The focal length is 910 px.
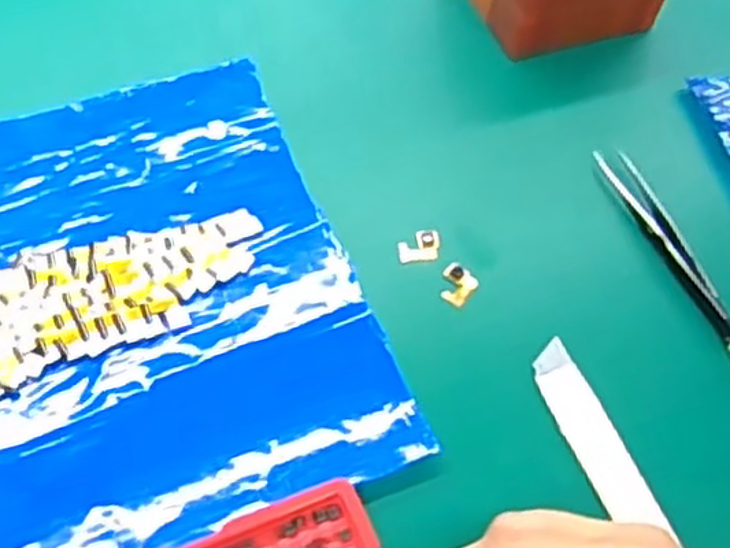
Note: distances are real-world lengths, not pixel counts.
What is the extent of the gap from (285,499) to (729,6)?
0.43m

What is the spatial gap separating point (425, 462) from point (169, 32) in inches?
10.25

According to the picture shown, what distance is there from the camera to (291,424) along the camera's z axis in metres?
0.36

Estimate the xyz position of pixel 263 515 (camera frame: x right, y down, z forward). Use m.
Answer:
(-0.038, 0.089, 0.338)

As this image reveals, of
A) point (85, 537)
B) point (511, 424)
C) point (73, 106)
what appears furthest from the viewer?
point (73, 106)

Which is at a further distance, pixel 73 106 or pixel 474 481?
pixel 73 106

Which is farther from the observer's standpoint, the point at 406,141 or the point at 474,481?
the point at 406,141

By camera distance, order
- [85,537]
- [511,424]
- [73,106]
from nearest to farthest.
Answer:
[85,537]
[511,424]
[73,106]

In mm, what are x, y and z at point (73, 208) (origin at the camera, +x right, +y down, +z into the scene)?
(-133, -30, 407)

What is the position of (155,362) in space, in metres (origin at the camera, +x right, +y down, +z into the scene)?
(-0.086, 0.036, 0.371)

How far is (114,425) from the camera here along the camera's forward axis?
357 millimetres

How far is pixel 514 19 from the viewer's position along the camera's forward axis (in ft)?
1.50

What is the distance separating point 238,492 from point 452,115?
0.22 metres

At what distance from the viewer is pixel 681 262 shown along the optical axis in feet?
1.33

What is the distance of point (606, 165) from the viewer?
0.44m

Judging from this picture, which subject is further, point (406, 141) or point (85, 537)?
point (406, 141)

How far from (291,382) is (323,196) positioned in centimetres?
9.3

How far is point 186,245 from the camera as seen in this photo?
1.302 feet

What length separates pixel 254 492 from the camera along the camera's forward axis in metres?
0.34

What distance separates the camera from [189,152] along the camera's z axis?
427 mm

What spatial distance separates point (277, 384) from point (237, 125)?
0.449 feet

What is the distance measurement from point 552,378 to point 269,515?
0.13m

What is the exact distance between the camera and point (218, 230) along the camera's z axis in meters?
0.40
